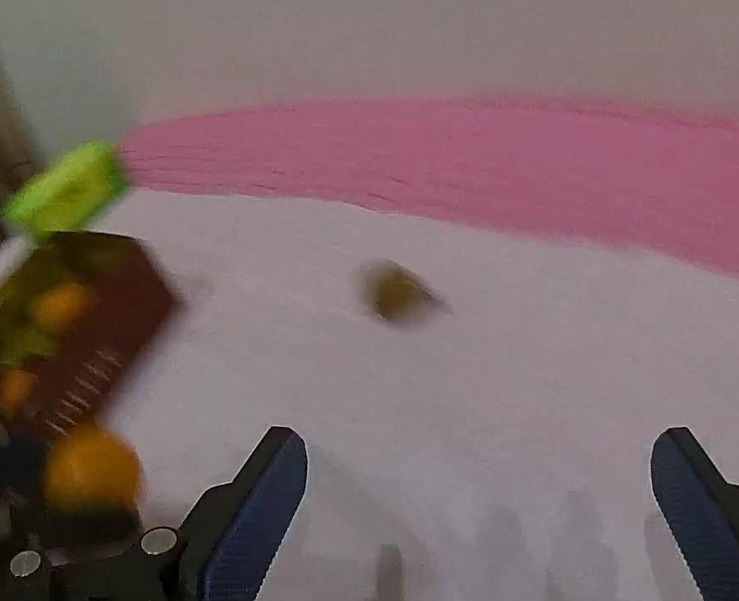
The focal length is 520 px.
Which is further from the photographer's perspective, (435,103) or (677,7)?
(435,103)

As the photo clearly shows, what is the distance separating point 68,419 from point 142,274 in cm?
9.3

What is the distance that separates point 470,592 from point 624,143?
0.286 m

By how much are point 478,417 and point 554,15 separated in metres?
0.285

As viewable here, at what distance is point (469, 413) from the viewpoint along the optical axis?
199 mm

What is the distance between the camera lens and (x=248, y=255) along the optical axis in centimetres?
32.8

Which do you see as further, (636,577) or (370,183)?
(370,183)

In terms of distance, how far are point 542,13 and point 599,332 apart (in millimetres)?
247

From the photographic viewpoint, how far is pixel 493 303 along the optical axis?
0.785 ft

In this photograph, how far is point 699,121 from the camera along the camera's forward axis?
0.951ft

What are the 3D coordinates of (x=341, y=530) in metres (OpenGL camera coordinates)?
(-0.013, -0.085, -0.181)

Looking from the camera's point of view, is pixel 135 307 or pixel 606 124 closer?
pixel 135 307

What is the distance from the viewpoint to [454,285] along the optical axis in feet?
0.847

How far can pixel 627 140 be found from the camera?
0.302m

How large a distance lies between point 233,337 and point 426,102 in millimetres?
279

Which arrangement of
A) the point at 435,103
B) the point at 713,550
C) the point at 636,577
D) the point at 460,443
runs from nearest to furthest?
the point at 713,550
the point at 636,577
the point at 460,443
the point at 435,103

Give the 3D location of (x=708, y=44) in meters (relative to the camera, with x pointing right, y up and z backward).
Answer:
(0.210, 0.169, -0.252)

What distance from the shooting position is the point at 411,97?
444mm

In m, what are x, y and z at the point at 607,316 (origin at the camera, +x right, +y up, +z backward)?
(0.102, -0.007, -0.208)

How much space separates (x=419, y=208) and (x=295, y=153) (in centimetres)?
15.3

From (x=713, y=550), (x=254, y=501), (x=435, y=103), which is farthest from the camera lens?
(x=435, y=103)

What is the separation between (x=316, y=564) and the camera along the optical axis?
0.569 feet

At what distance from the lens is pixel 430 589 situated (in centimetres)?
15.2
